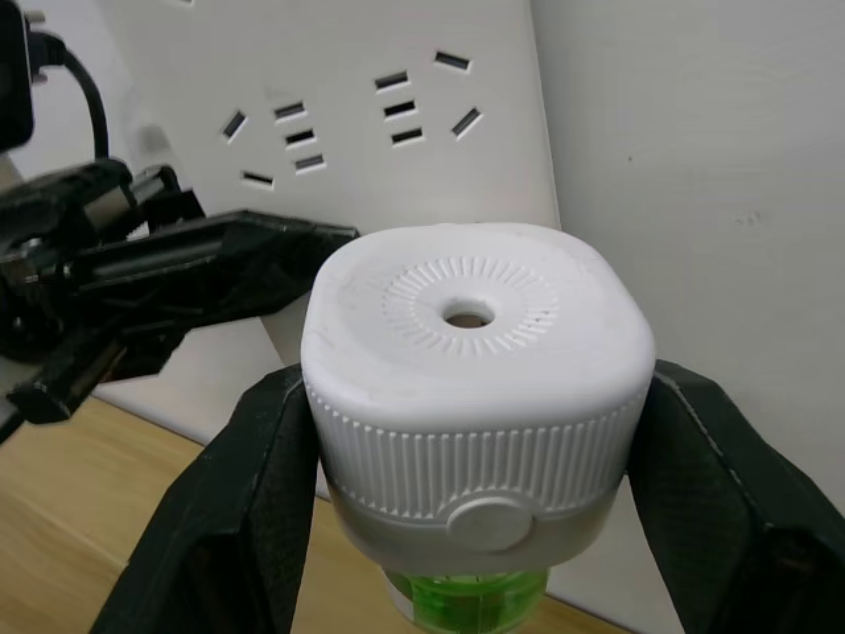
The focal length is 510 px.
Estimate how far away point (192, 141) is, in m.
0.14
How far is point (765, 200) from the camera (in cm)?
12.9
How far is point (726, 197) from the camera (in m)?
0.13
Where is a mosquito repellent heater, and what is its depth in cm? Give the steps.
Position in the image: (473, 371)
Edges: (316, 428), (635, 428)
Size in the image = 635 - 316 = 319 px
Physical size ~ 5.0 cm
Depth = focal length * physical size / size in the image = 510 * 5.0 / 319 = 8.0 cm
